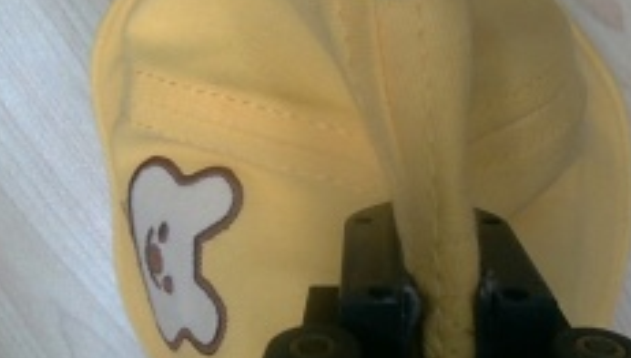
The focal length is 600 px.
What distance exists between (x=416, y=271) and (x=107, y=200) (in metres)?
0.152

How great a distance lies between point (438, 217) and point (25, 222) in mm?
171

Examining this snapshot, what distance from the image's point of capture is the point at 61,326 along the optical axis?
211 millimetres

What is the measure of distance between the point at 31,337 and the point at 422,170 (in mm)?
180

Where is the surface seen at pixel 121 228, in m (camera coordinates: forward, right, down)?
(0.205, -0.065, 0.017)

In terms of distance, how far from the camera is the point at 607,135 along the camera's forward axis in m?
0.211

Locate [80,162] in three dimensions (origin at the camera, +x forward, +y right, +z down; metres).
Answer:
(0.209, -0.079, -0.005)

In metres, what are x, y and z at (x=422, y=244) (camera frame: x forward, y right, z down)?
(0.085, 0.015, 0.010)

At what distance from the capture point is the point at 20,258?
21.0cm

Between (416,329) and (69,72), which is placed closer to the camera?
(416,329)

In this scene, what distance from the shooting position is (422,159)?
0.084 m

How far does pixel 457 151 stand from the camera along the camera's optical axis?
8.4 cm

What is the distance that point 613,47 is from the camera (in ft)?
0.699

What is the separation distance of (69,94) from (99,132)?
0.016 m

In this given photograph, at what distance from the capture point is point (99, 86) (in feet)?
0.673

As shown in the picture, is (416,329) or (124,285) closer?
(416,329)

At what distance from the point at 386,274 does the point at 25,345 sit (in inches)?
6.94

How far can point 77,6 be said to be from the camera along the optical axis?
207mm

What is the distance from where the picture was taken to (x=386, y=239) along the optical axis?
9.3 centimetres

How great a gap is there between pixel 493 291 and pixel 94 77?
0.169 meters
